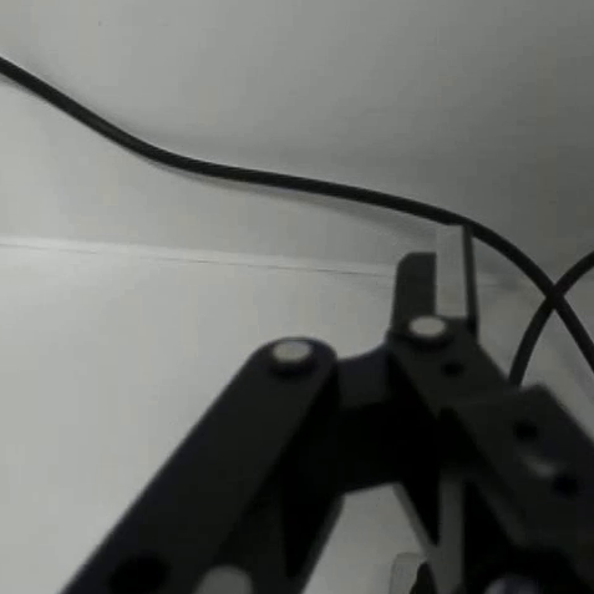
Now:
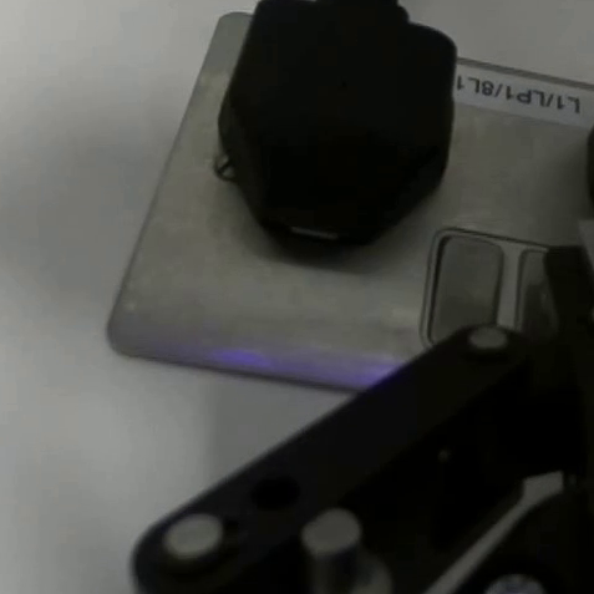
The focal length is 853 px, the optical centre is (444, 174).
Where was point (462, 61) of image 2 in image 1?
hidden
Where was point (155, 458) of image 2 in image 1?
out of view
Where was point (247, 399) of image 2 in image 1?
out of view
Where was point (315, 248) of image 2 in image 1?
out of view
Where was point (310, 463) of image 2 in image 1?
on the gripper
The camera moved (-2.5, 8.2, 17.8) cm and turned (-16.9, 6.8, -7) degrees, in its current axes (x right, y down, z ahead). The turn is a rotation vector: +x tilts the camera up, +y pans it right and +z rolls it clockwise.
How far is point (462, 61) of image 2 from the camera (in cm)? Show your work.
Same point in image 1: hidden, so can't triangulate
Depth ≈ 20.7 cm
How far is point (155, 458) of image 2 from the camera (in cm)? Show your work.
Same point in image 1: out of view, so can't triangulate
Depth ≈ 14.5 cm
